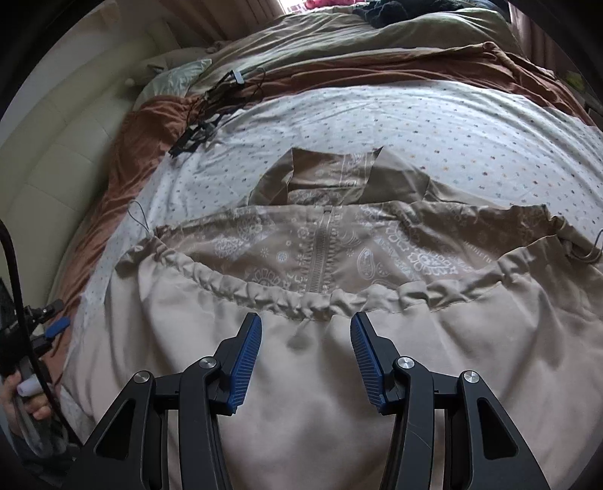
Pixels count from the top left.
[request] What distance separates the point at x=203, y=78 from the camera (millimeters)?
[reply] 637 millimeters
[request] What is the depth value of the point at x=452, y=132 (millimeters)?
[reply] 244 millimeters
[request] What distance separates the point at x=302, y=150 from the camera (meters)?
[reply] 0.264 meters
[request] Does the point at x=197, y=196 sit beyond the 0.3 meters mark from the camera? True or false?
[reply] true
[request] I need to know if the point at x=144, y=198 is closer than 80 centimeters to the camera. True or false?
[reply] true
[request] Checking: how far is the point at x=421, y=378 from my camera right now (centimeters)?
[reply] 6.5 centimeters
